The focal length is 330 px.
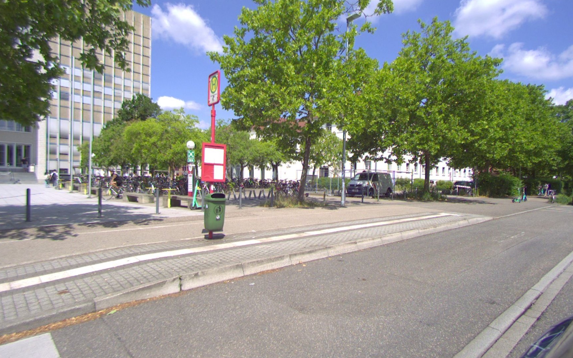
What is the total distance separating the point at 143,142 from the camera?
2322cm

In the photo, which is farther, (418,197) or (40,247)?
(418,197)

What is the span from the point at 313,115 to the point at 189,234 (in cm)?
693

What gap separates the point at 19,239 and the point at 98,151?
96.0ft

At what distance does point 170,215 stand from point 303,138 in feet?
26.7

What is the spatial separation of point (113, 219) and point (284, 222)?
4579 mm

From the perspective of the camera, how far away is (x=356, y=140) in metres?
23.3

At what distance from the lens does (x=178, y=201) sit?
14646 millimetres

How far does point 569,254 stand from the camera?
24.2ft

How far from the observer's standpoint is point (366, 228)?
860cm

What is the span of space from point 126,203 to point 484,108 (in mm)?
21075

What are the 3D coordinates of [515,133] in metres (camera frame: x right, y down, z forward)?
(14.44, -2.78, 21.14)

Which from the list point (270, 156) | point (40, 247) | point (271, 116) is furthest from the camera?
point (270, 156)

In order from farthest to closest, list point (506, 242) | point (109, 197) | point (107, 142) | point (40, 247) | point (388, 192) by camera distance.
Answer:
point (107, 142) → point (388, 192) → point (109, 197) → point (506, 242) → point (40, 247)

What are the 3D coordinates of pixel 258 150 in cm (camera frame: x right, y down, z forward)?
(-301, -298, 3495)

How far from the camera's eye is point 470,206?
19.4 meters

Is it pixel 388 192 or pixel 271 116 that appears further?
pixel 388 192

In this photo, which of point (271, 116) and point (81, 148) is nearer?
point (271, 116)

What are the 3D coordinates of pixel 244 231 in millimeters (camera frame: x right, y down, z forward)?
(-964, 1161, 7502)

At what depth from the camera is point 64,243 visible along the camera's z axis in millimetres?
5640

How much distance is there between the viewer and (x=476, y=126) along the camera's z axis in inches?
803

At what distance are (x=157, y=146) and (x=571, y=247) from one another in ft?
73.4

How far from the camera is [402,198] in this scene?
2278 centimetres
